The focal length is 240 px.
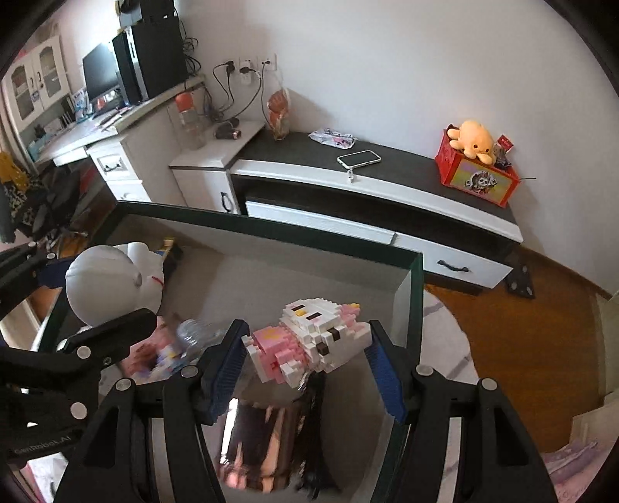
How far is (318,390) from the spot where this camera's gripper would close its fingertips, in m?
0.047

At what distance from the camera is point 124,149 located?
1.902 feet

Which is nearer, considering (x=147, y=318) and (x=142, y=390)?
(x=142, y=390)

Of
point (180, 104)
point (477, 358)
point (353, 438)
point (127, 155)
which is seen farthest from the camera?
point (477, 358)

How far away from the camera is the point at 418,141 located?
0.844m

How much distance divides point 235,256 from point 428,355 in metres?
0.177

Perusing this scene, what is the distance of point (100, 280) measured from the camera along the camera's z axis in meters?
0.076

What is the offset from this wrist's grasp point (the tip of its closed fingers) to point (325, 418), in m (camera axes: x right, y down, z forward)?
(0.012, 0.063, 0.003)

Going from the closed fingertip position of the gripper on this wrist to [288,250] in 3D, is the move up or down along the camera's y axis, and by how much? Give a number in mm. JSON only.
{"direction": "up", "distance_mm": 47}

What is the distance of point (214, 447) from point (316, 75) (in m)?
1.076

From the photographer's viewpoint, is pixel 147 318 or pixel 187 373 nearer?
pixel 187 373

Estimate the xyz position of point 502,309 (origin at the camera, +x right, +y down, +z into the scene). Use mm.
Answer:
(1003, 224, 888)

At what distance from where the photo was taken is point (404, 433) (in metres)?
0.087

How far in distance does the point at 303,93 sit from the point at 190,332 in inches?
39.97

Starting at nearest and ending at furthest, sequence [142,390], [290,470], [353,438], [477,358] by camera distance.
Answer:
1. [142,390]
2. [290,470]
3. [353,438]
4. [477,358]

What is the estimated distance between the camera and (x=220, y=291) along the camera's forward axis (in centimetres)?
18.8

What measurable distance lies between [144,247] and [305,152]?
2.814 ft

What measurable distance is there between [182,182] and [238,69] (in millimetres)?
570

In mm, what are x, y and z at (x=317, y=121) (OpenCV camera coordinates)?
(58, -631, 908)

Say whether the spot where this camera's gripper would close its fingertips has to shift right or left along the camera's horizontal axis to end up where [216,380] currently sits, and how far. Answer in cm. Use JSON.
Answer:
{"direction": "left", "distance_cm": 3.1}

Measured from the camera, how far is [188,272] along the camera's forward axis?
0.198 m

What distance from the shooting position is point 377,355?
8.9cm

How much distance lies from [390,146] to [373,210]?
0.360 meters

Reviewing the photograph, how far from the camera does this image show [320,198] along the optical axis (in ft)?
2.795

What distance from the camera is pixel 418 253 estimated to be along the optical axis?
0.144 metres

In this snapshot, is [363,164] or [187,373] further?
[363,164]

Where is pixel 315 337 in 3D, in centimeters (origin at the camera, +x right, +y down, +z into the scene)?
(0.4, 2.8, 9.0)
